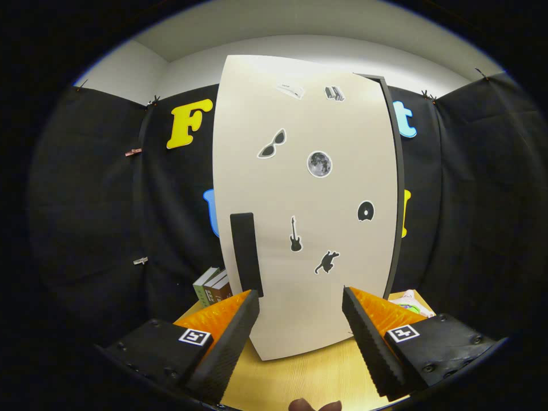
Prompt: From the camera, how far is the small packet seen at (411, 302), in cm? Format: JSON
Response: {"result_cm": 41.5}

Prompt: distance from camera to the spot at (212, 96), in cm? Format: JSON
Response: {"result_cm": 76.4}

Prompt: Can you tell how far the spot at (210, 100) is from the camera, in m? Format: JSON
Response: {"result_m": 0.763}

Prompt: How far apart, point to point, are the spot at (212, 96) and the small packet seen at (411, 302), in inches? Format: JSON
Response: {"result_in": 52.2}

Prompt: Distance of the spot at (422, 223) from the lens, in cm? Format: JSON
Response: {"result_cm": 79.5}

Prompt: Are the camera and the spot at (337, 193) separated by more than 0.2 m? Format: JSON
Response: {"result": true}

